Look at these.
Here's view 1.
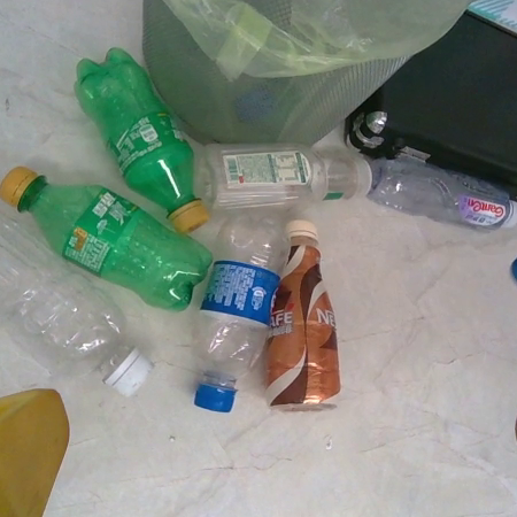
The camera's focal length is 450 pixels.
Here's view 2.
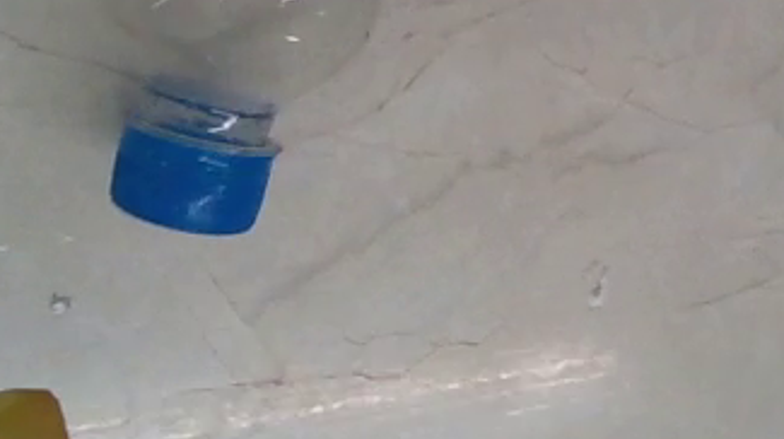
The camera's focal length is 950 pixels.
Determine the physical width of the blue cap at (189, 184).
0.018m

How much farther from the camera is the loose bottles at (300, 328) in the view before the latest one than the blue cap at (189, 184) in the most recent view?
0.179m

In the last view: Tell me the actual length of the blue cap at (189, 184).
0.028m

